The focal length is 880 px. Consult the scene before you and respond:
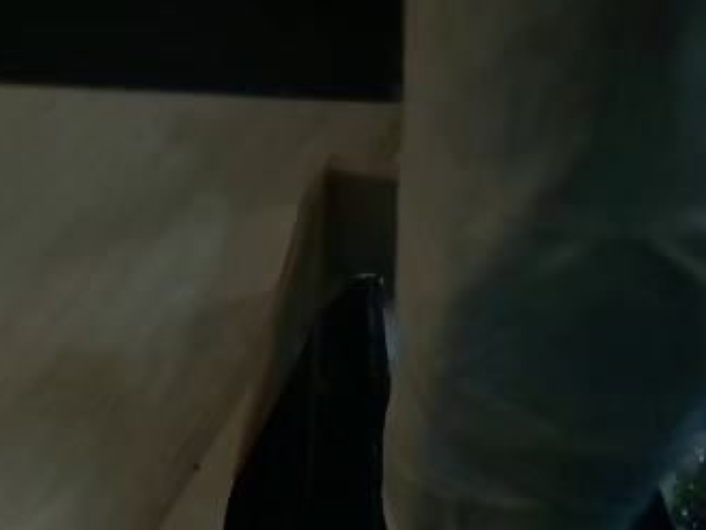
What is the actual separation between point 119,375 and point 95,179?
0.749 feet

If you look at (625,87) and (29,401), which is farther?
(29,401)

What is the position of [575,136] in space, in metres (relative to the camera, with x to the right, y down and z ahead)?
(0.027, -0.015, 0.103)

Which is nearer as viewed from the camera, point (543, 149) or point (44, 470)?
point (543, 149)

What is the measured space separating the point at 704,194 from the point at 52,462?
0.781 meters

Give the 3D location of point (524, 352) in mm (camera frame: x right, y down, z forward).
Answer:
(19, 10, 98)

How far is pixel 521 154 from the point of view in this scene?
0.106 metres

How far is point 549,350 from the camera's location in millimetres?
97

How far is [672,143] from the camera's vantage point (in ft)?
0.379

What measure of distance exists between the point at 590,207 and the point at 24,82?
1.002 metres

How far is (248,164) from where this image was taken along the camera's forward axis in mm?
957

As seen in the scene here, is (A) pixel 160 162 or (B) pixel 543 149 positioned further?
(A) pixel 160 162

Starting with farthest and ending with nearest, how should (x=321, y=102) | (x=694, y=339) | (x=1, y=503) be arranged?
(x=321, y=102) → (x=1, y=503) → (x=694, y=339)

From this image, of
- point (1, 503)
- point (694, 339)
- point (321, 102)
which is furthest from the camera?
point (321, 102)

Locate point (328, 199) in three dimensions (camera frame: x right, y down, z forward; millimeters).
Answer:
(-21, -58, 771)

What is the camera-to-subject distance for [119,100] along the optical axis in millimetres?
988

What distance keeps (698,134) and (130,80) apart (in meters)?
0.933

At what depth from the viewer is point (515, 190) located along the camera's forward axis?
104mm

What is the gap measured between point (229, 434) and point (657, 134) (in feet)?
2.389

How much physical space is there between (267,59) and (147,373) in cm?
34.7

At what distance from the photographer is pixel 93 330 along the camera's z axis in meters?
0.855

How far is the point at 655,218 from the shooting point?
0.097 meters

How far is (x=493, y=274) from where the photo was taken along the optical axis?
0.326 feet
